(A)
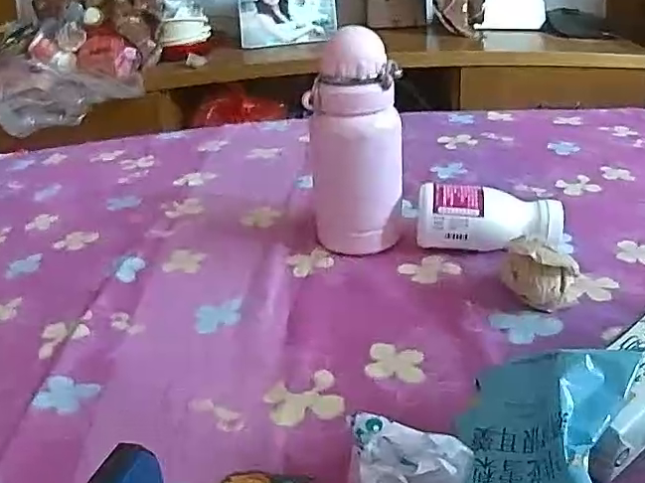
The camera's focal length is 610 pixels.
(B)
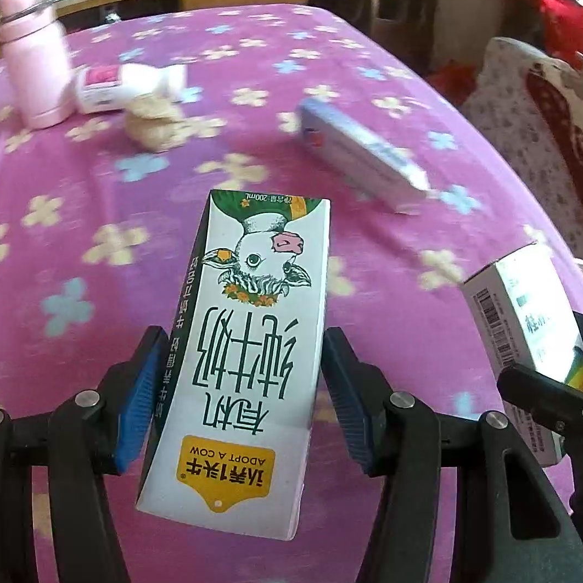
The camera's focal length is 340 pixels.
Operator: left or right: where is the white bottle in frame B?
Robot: Left.
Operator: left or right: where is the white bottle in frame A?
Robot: Right.
